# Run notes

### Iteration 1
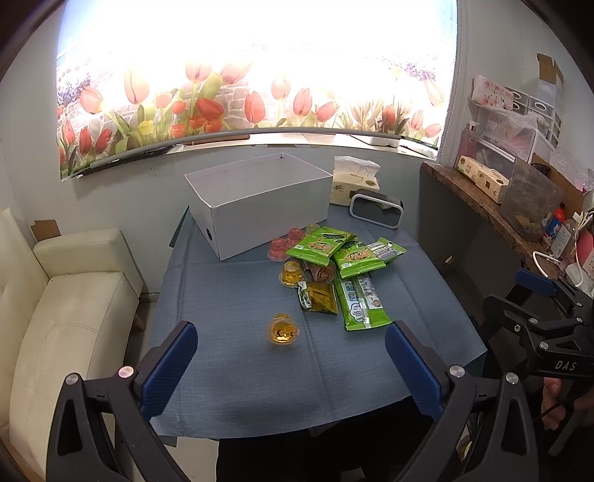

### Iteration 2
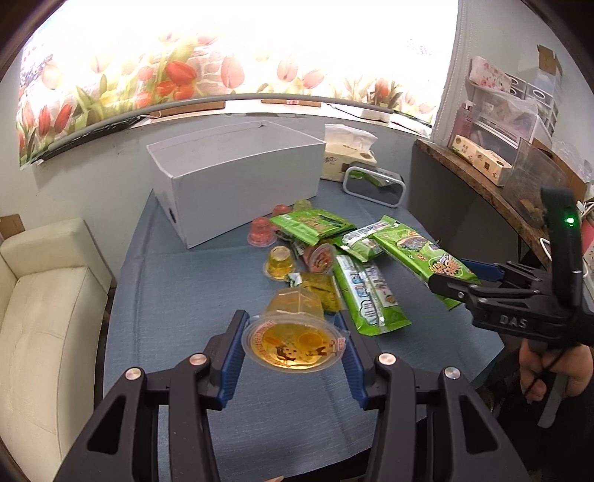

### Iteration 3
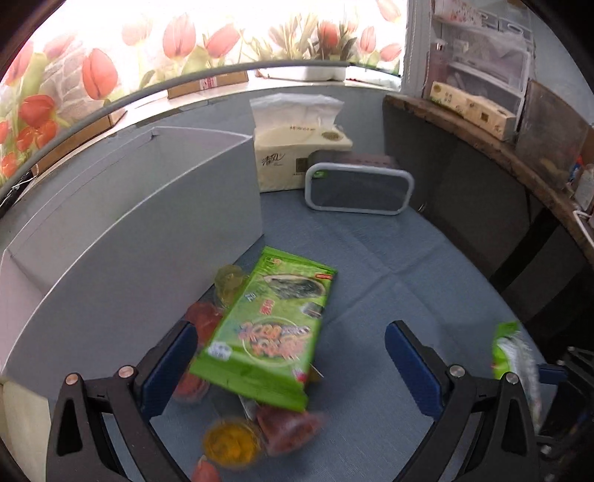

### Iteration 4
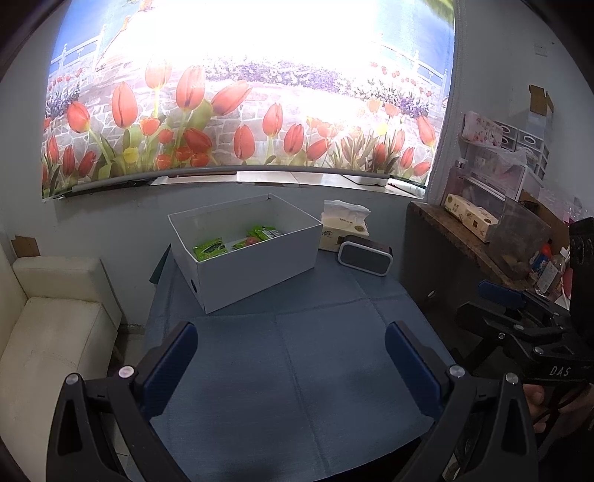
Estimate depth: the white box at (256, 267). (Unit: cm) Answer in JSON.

{"result_cm": 42.3}

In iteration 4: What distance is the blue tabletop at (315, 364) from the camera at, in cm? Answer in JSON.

{"result_cm": 34.4}

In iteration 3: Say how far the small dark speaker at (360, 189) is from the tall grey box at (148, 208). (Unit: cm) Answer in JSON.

{"result_cm": 23.1}

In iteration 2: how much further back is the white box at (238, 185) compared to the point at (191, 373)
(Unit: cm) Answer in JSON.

{"result_cm": 24.9}

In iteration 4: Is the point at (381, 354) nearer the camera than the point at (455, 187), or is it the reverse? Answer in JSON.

{"result": "point at (381, 354)"}

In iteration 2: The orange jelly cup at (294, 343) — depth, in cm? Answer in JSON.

{"result_cm": 9.6}

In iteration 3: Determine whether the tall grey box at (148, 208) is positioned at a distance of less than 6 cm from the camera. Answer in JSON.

{"result": false}

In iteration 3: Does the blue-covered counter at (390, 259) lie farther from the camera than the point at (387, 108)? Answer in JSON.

{"result": false}

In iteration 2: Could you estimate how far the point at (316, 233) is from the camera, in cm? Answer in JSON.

{"result_cm": 29.9}

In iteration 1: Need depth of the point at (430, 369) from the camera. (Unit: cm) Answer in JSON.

{"result_cm": 6.7}

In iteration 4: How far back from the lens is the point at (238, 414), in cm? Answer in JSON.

{"result_cm": 25.6}

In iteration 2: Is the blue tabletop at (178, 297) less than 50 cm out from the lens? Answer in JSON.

{"result": true}

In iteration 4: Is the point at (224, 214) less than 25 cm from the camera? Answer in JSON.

{"result": false}

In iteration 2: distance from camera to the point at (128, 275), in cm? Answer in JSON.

{"result_cm": 27.2}

